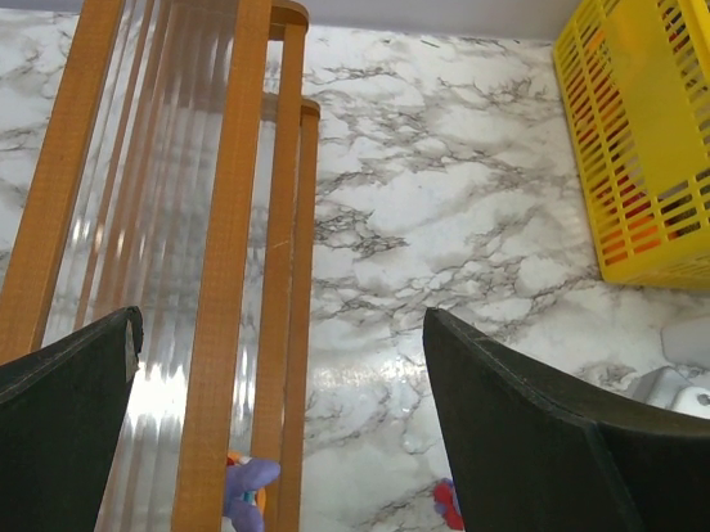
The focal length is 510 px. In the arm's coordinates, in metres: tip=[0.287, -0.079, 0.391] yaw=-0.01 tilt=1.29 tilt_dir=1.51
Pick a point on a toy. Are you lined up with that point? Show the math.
Toy: pixel (445, 496)
Where the gripper would land if lowered vertically: (223, 424)
Gap right in the picture ≈ 0.221 m
Gap up in the picture ≈ -0.066 m
Picture right, in the arm's axes = (cos(yaw), sin(yaw)) = (cos(-0.01), sin(-0.01)) = (1.000, -0.010)
Picture up, in the arm's axes = (-sin(yaw), cos(yaw)) = (0.010, 1.000)
Move = gap right × picture right + gap up × picture up = 0.221 × (1.000, -0.010) + (-0.066) × (0.010, 1.000) = (0.220, -0.068) m
New position = tip + move = (0.287, -0.079) + (0.220, -0.068) = (0.507, -0.147) m
Distance to move = √(0.220² + (-0.068)²) = 0.230 m
Lined up (within 0.02 m)? 0.230 ≥ 0.02, so no
